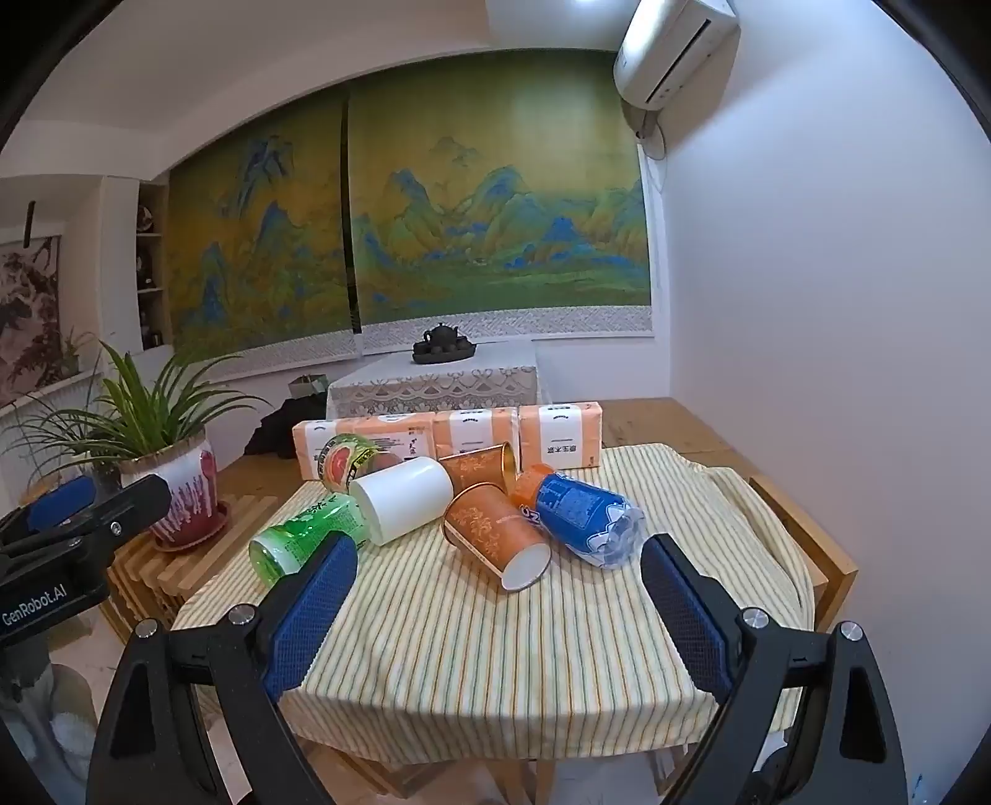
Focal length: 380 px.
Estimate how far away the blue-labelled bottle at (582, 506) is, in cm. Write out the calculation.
Real size ≈ 6.0 cm
Endpoints: (558, 540), (598, 487)
Size in the image = √((598 − 558)² + (540 − 487)²) = 66 px
Distance = focal length × real size / size in the image = 380 × 6.0 / 66 = 34.5 cm
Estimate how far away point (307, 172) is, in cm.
153.0
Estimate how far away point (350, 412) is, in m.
1.251
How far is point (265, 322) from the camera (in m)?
1.821
